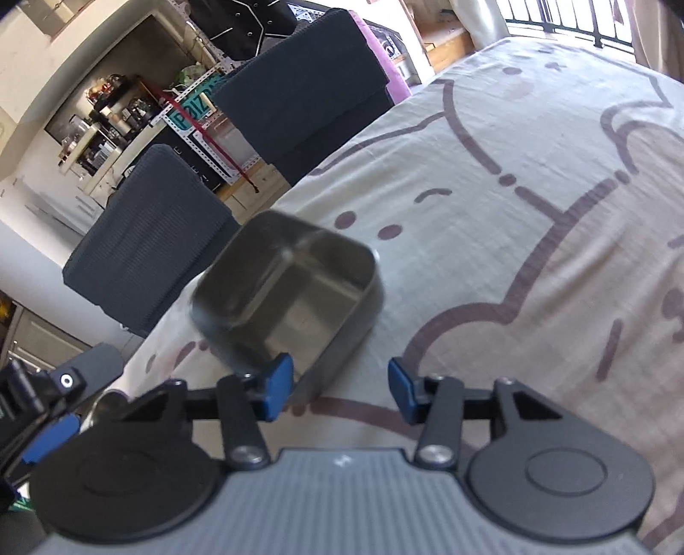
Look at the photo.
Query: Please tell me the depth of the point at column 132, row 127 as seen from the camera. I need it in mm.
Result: The camera is 1244 mm from the point at column 132, row 127.
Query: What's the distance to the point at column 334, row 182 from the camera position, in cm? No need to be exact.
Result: I'd estimate 29 cm.
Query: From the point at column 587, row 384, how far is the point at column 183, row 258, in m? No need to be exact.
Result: I'd say 0.74 m.
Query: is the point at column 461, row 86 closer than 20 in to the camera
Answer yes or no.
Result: yes
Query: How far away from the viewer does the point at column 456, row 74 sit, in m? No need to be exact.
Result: Estimated at 0.30 m.
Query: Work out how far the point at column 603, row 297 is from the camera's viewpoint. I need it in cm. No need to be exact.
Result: Estimated at 13 cm.
